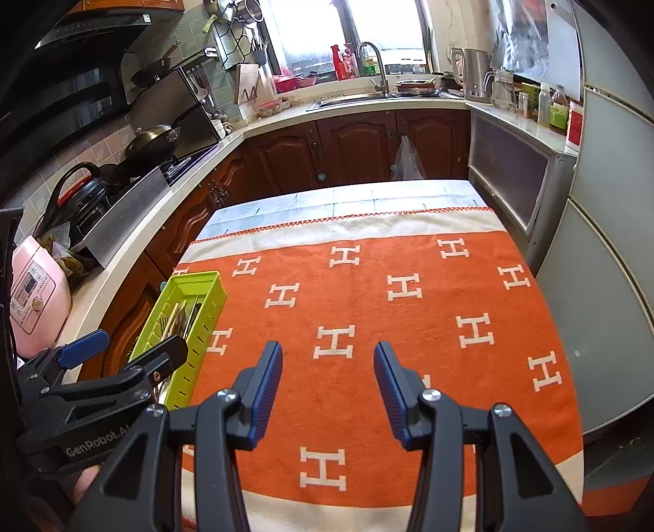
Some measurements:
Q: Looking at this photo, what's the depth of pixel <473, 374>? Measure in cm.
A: That's 23 centimeters.
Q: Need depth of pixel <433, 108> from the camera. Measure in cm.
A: The camera is 86 centimeters from pixel <433, 108>.
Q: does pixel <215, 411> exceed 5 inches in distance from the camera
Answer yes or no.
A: no
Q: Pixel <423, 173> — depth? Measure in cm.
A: Depth: 108 centimeters.
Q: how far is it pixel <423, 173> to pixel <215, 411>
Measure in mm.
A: Around 1266 millimeters.
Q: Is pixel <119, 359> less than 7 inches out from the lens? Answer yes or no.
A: no
